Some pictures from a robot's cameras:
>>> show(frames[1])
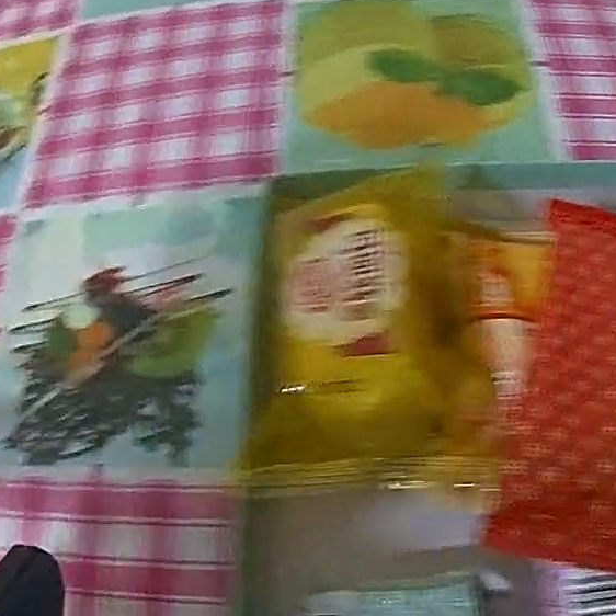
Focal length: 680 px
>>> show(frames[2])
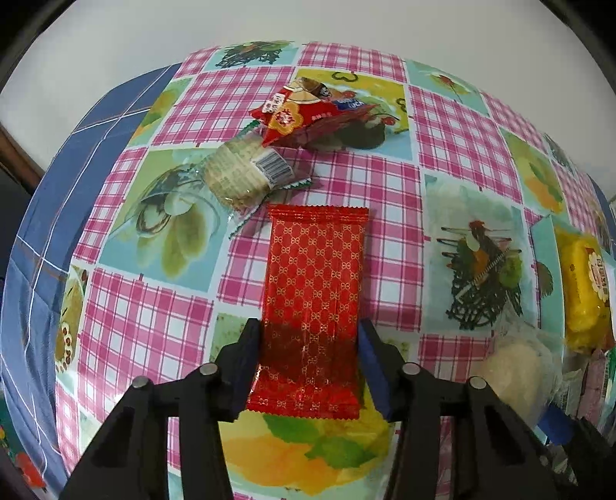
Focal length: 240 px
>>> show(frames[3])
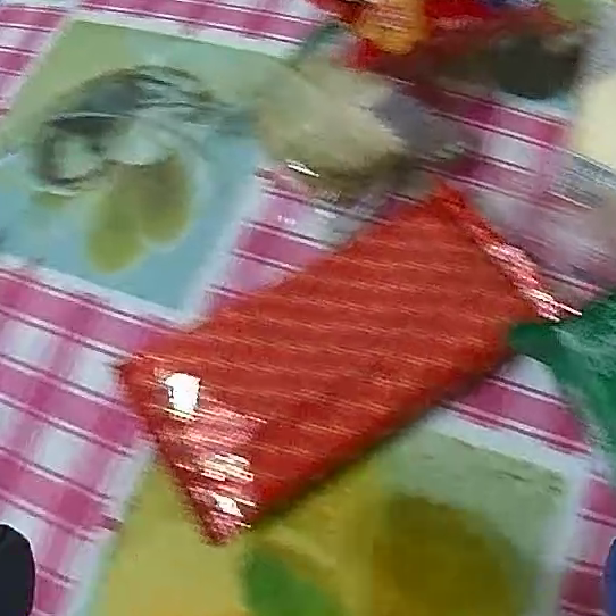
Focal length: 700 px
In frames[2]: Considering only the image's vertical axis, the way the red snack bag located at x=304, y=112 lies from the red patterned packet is up.
